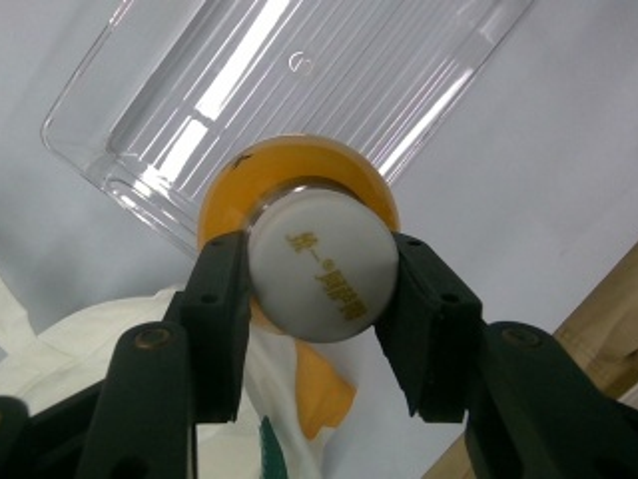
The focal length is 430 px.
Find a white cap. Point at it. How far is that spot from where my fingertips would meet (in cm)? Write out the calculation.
Where the fingertips would meet: pixel (308, 268), depth ≈ 11.4 cm
White cap: pixel (321, 250), depth ≈ 8.8 cm
Ahead = object depth - fingertip depth = 8.8 - 11.4 = -2.6 cm
Right of the fingertips ≈ 0.1 cm
Down from the fingertips ≈ -0.5 cm
Distance = √(ahead² + right² + down²) = √((-2.6)² + 0.1² + (-0.5)²) = 2.6 cm
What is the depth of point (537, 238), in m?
0.30
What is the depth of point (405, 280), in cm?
8.6
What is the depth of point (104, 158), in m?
0.29
